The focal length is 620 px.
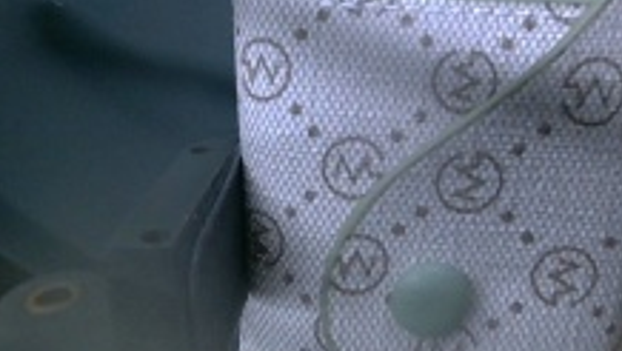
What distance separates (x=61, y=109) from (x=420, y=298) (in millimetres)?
193

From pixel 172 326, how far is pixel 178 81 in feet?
0.491

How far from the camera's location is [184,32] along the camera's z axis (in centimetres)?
20.9

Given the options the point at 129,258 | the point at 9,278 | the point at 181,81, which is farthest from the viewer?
the point at 9,278

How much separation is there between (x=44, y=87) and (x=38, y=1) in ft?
0.111

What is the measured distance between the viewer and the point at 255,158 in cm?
8.4

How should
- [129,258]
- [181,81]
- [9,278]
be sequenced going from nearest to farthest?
[129,258], [181,81], [9,278]

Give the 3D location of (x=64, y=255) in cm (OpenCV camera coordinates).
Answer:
(-8.8, 2.8, 23.6)

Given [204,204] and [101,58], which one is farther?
[101,58]

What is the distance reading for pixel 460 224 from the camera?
7.8 centimetres

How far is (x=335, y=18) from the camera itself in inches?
2.94

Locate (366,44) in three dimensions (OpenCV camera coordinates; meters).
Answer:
(0.007, -0.016, 0.075)

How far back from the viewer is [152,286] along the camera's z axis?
0.226ft

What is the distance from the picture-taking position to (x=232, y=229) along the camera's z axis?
0.085m

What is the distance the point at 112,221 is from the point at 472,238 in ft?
0.559

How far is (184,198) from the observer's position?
0.080 meters

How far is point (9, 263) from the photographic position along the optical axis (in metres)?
0.248

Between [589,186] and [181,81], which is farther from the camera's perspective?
[181,81]

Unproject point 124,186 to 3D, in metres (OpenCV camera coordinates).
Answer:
(-0.064, 0.004, 0.221)

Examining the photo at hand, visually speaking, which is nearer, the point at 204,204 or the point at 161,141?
the point at 204,204

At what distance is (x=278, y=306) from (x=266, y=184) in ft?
0.058

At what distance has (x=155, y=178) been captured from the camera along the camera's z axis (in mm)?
215
